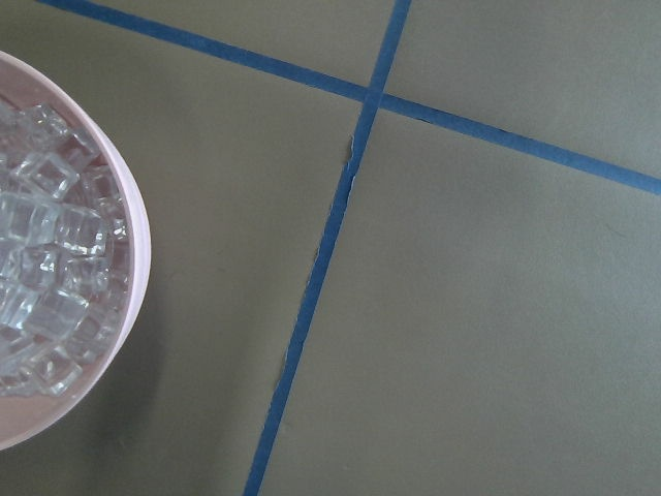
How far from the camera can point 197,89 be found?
0.313m

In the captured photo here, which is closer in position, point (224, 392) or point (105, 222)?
point (105, 222)

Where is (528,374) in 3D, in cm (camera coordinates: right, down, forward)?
(13.3, 8.7, 32.4)

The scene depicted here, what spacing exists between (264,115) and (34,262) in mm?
161

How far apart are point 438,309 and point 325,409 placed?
4.01 inches

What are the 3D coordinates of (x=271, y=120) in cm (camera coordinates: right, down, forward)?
(-4.0, -8.3, 31.4)

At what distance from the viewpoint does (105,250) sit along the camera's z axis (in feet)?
0.874

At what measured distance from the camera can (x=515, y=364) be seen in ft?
1.060

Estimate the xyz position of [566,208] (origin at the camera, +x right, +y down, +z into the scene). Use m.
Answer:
(0.156, -0.026, 0.318)

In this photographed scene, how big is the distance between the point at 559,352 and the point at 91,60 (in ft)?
1.204

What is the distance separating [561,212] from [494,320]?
0.085 meters

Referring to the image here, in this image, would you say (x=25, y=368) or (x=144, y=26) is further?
(x=144, y=26)

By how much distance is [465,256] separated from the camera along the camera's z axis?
1.048 ft

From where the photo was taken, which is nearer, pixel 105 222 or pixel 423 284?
pixel 105 222

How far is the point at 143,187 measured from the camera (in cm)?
31.5

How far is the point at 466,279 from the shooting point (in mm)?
320

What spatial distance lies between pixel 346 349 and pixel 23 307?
192 mm

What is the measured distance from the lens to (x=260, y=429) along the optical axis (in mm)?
324

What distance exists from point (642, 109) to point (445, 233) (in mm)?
154

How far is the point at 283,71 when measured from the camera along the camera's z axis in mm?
313

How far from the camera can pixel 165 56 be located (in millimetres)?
312
